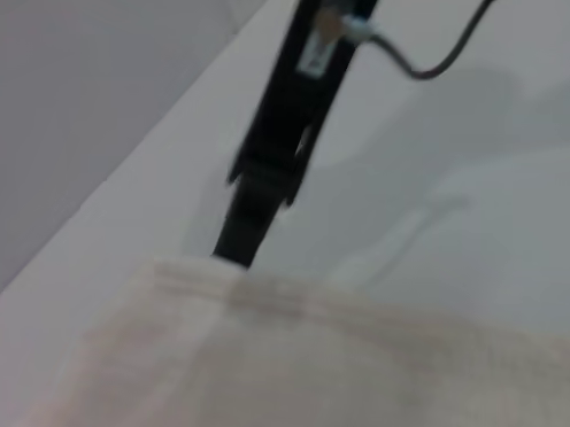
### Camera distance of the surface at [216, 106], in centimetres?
50.2 cm

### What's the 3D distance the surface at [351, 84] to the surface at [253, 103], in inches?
2.7 in

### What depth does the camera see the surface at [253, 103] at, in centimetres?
48.9 cm

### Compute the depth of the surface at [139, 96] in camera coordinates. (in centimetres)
48.7 cm

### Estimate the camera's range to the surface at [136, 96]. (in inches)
19.0 in

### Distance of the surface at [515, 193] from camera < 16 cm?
No

